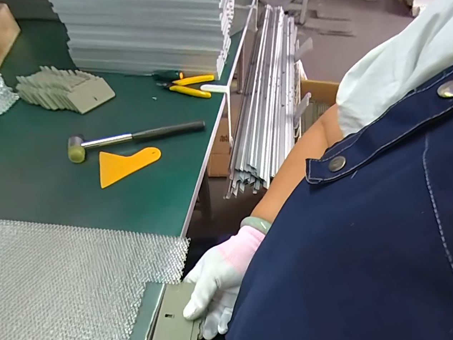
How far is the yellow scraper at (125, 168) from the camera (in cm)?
46.5
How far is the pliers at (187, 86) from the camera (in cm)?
60.6
